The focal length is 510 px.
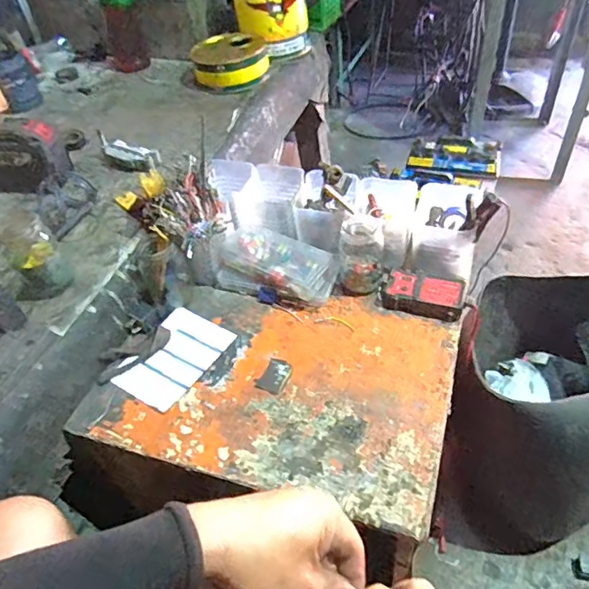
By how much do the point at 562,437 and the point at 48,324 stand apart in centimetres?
68.2

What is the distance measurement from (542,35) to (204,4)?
5.890ft

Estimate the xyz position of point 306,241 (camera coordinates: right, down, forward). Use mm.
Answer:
(20, -83, 783)

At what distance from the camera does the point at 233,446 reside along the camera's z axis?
1.937 feet

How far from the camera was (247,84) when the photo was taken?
106.2 cm

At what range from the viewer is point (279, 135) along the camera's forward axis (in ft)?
3.614

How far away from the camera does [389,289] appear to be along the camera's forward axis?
0.702 meters

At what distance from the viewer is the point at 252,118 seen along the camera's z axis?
1.000 meters

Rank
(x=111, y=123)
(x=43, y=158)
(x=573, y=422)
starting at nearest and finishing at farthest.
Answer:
(x=573, y=422)
(x=43, y=158)
(x=111, y=123)

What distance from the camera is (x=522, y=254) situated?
56.36 inches

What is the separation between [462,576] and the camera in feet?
2.919

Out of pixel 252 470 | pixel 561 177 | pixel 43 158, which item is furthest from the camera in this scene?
pixel 561 177

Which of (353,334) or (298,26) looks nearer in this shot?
(353,334)

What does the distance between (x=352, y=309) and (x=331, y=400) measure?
0.146 metres

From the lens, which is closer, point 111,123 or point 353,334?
point 353,334

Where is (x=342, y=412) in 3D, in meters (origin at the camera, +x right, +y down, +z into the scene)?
(0.057, 0.140, 0.605)

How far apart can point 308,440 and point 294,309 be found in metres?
0.202

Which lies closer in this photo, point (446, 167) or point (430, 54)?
point (446, 167)

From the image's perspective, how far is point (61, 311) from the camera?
26.12 inches

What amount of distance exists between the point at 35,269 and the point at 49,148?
27.2 cm

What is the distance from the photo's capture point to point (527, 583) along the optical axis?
87.6 centimetres

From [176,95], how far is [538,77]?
1.564 metres

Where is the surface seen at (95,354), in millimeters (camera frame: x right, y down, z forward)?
(-257, 77, 668)
